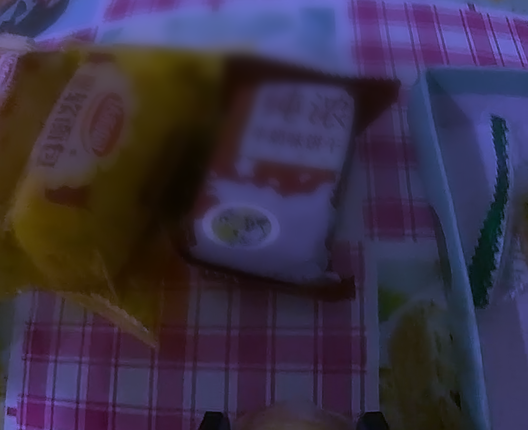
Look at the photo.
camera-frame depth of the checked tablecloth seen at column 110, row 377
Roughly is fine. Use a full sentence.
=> In camera coordinates, the checked tablecloth seen at column 110, row 377 has a depth of 13 centimeters.
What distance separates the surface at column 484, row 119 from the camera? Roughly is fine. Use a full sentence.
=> From the viewpoint of this photo, the surface at column 484, row 119 is 15 centimeters away.
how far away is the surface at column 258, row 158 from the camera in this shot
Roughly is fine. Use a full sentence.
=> Along the camera's viewing axis, the surface at column 258, row 158 is 13 centimeters out.
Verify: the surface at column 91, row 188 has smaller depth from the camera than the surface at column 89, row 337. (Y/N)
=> Y
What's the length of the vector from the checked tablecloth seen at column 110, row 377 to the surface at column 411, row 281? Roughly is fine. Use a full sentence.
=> The segment joining the checked tablecloth seen at column 110, row 377 and the surface at column 411, row 281 has a length of 10 centimeters.
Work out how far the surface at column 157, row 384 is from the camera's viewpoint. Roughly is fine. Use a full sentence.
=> From the lens, the surface at column 157, row 384 is about 13 centimeters away.
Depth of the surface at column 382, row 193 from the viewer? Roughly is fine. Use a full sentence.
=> From where the picture was taken, the surface at column 382, row 193 is about 15 centimeters away.
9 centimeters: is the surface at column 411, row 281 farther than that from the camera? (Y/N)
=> Y
